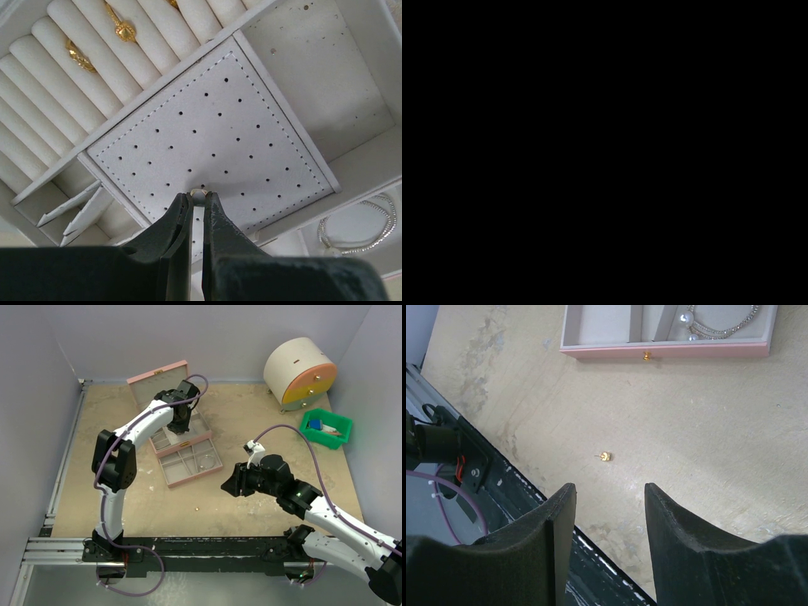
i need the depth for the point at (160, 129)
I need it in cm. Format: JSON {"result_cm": 14}
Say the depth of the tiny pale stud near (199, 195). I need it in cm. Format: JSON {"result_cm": 14}
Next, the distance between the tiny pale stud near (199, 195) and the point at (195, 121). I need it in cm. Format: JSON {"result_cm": 4}
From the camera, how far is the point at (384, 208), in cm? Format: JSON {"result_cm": 21}
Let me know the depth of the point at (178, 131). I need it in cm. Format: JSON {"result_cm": 14}
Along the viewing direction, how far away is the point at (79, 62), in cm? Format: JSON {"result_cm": 14}
